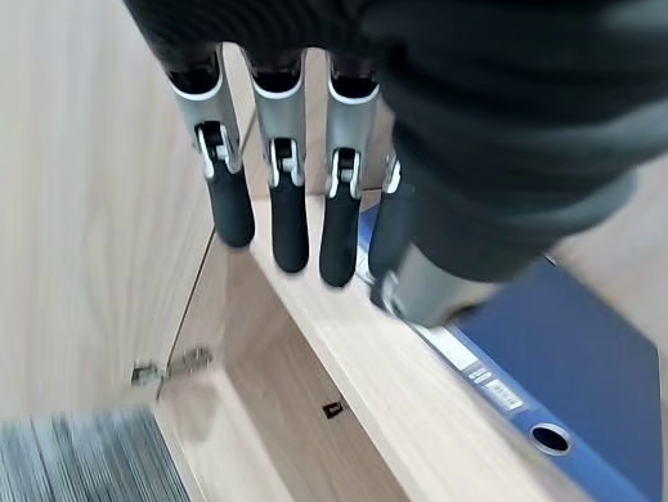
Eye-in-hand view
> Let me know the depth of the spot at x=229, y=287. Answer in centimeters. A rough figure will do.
Around 43 cm.
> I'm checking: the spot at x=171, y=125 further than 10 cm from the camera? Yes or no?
yes
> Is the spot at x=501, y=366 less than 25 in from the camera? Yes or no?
yes
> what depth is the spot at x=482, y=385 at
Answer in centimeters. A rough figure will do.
The depth is 32 cm.
